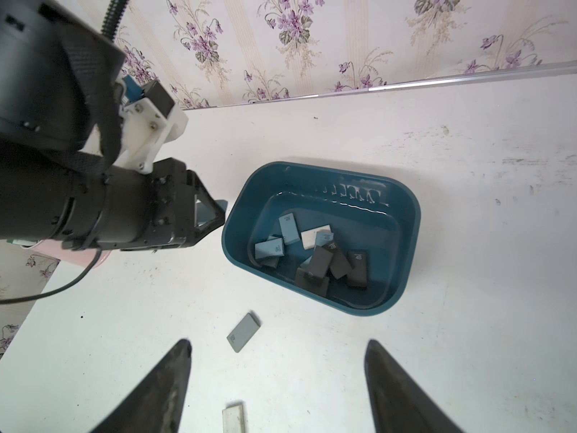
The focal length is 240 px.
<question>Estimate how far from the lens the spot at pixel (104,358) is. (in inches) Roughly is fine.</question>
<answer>15 in.</answer>
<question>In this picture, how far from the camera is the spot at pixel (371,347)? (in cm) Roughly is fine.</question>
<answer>10 cm.</answer>
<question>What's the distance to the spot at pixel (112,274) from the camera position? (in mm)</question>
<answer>468 mm.</answer>
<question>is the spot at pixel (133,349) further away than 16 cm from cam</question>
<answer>Yep.</answer>
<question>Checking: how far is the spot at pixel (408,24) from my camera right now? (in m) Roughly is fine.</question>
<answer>0.42 m.</answer>
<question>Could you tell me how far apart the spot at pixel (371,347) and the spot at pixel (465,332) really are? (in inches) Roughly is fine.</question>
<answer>10 in.</answer>
